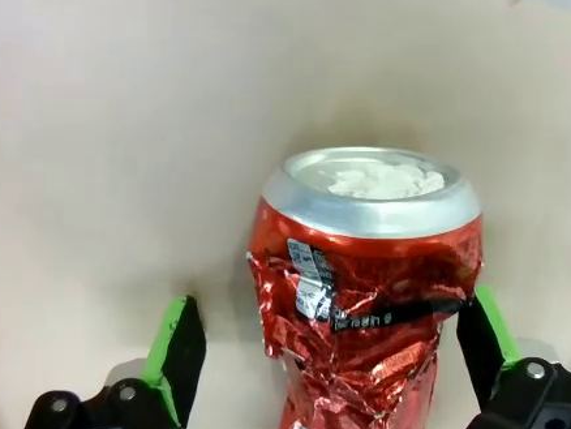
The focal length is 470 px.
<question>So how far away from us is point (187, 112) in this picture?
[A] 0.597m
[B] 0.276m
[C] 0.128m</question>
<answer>C</answer>
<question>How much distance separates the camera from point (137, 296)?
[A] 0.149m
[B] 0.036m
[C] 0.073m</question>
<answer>A</answer>
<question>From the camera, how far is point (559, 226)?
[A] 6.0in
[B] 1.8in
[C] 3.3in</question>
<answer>A</answer>
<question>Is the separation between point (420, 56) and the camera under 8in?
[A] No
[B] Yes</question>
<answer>B</answer>
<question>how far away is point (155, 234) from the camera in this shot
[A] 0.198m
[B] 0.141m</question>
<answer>B</answer>
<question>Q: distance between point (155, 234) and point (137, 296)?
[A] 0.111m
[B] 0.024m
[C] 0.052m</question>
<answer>B</answer>
